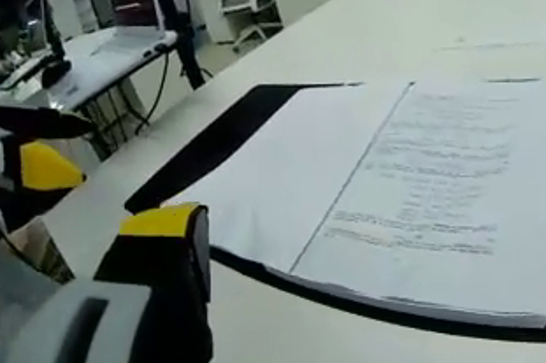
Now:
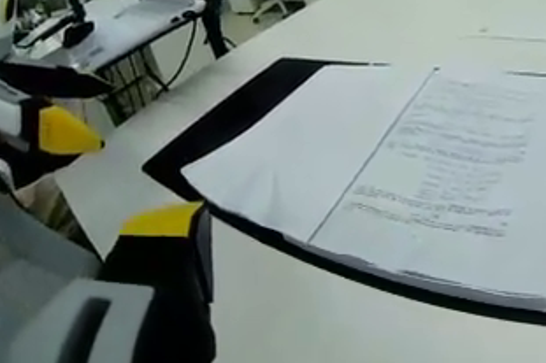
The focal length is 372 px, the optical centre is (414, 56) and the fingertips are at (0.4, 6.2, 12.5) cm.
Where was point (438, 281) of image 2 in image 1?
[425, 305]
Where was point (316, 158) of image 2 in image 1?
[295, 185]
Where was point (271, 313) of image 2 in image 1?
[258, 346]
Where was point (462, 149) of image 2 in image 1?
[442, 165]
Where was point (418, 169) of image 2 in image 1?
[398, 189]
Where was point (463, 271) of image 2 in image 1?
[451, 292]
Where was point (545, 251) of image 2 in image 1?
[535, 265]
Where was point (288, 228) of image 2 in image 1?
[269, 259]
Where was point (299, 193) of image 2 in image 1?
[280, 222]
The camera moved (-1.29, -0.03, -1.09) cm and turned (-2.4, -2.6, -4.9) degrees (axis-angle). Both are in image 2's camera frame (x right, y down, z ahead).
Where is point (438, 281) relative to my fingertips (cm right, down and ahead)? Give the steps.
Same point in image 1: (425, 305)
Lens distortion: too large to triangulate
Depth by eye ≈ 21.3 cm
Right of the camera ≈ 1.5 cm
Down from the camera ≈ 14.9 cm
Offset = (right, down, depth) - fingertips = (1.5, 14.9, 21.3) - (0.4, 6.2, 12.5) = (1.1, 8.7, 8.8) cm
Between the fingers? no
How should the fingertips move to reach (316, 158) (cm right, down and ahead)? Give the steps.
Same point in image 1: (295, 185)
Lens distortion: too large to triangulate
Depth by eye ≈ 35.5 cm
Right of the camera ≈ -9.9 cm
Down from the camera ≈ 10.3 cm
Offset = (right, down, depth) - fingertips = (-9.9, 10.3, 35.5) - (0.4, 6.2, 12.5) = (-10.3, 4.1, 23.0) cm
Between the fingers? no
